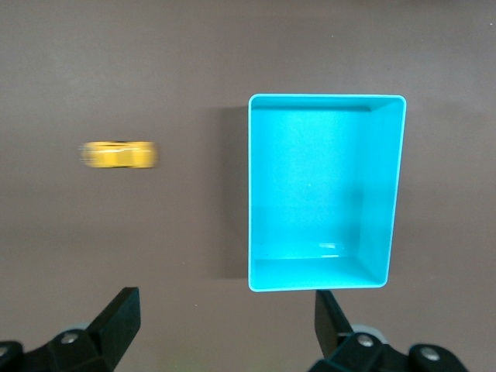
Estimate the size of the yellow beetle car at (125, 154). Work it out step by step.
Actual span ≈ 13.6 cm
Opposite edges: (81, 154), (156, 154)
Span in the image = 156 - 81 = 75 px
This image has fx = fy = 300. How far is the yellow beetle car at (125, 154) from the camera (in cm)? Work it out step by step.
Depth = focal length · actual span / span in the image = 300 · 13.6 / 75 = 54.4 cm
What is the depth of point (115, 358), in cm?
12.2
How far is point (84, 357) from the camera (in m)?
0.10
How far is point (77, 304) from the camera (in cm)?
59.9
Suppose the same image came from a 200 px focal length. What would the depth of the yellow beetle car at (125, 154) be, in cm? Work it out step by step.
Depth = focal length · actual span / span in the image = 200 · 13.6 / 75 = 36.3 cm
